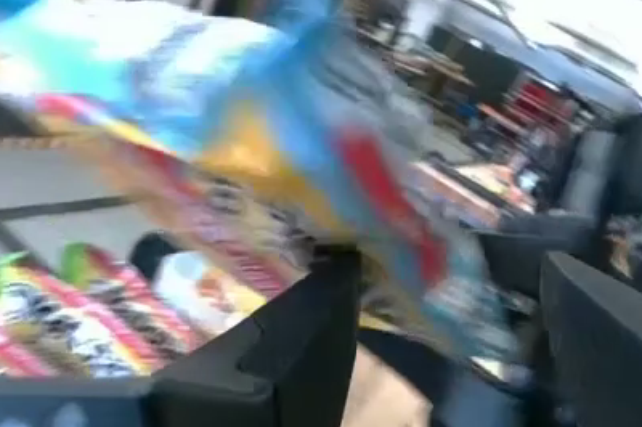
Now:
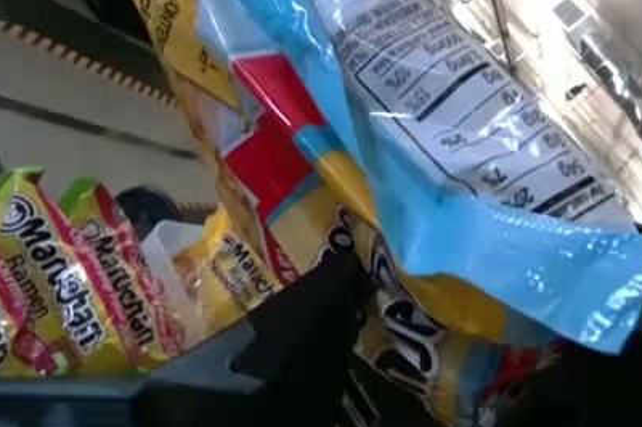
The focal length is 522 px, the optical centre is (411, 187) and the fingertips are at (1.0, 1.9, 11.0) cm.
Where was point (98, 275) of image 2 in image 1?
[115, 324]
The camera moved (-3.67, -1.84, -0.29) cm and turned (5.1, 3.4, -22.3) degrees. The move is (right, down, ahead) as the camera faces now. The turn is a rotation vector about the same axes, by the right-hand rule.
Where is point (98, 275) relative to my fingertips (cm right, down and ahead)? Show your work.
Same point in image 1: (115, 324)
Lens distortion: small
With the camera's turn undone = (115, 324) rotated by (-5.1, -3.4, 22.3) degrees = (26, 243)
Disparity in x = 26 − 98 = -72 px
Pixels from centre = 26 − 411 = -385 px
Depth = (focal length × move right − pixels from centre × move ahead) ÷ disparity = (522 × (-3.67) − (-385) × (-0.29)) ÷ (-72) = (-1915.74 − 111.65) ÷ (-72) = -2027.39 ÷ (-72) = 28.2 cm
Right of the camera ≈ -17.1 cm
Down from the camera ≈ 4.8 cm
Offset = (right, down, depth) − fingertips = (-17.1, 4.8, 28.2) − (1.0, 1.9, 11.0) = (-18.1, 2.9, 17.2) cm
Would closing now pinch that exact spot? no
